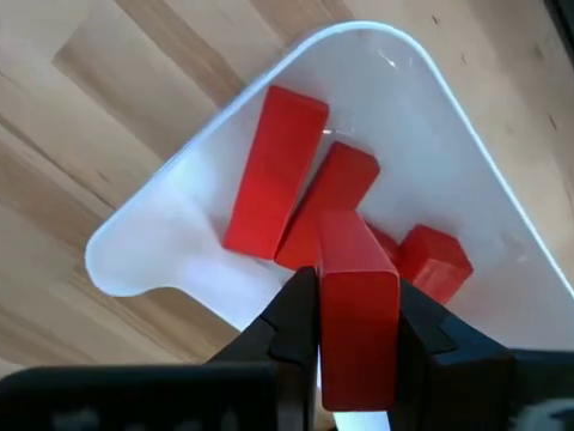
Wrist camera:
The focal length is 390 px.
Is it the case that the spot at pixel (237,138) is closer to the camera than the red bar near (360,304)?
No
Is the spot at pixel (344,149) less than 34 centimetres out from the lens?
Yes
How far back from the lens is the spot at pixel (84,172)? [cm]
Roughly 21.8 centimetres
